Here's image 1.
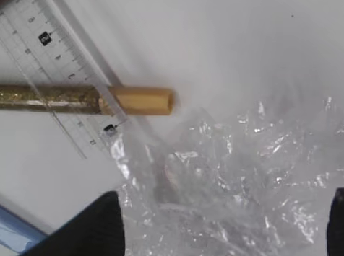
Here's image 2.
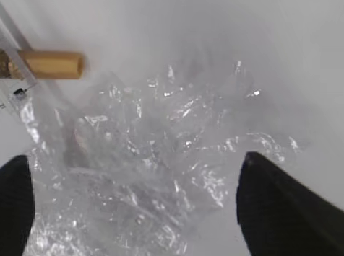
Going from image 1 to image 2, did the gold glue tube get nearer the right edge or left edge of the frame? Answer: left edge
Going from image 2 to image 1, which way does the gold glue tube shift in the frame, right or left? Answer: right
